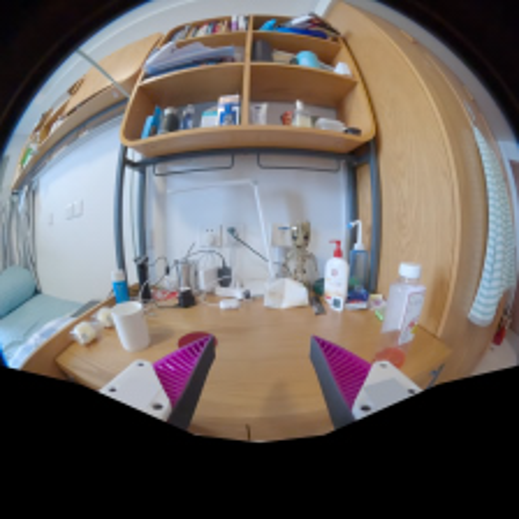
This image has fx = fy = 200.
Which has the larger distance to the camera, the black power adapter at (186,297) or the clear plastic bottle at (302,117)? black power adapter
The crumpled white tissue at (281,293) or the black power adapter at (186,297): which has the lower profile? black power adapter
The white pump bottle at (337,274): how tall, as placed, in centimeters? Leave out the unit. 13.9
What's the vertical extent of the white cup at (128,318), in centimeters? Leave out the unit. 8.7
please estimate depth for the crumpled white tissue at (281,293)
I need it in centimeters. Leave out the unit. 58.2
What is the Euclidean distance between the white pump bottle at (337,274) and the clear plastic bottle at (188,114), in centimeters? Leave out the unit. 66.7
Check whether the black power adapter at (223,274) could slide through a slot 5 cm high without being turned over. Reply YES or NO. NO
